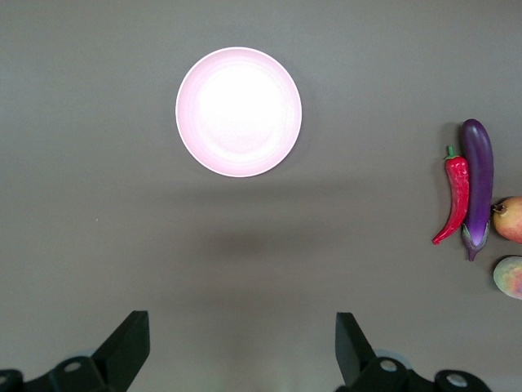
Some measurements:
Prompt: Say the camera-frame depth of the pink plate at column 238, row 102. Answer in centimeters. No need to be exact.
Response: 50

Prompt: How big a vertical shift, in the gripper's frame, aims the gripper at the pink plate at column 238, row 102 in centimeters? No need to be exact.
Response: up by 19

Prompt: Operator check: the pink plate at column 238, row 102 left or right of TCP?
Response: left

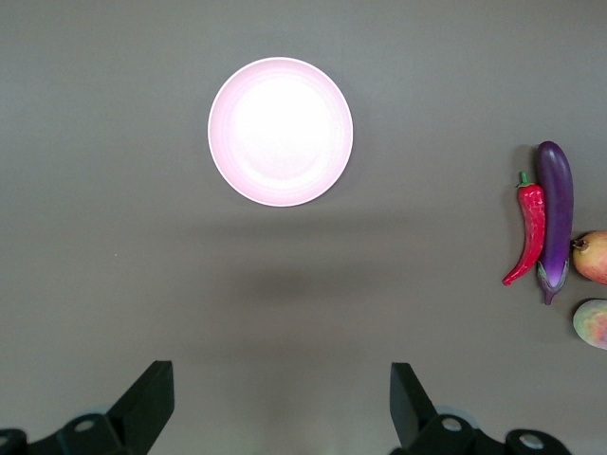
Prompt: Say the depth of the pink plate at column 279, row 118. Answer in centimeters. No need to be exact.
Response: 51

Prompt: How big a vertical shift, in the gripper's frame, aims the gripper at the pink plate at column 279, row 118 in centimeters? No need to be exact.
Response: up by 19

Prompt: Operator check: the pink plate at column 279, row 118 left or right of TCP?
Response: left

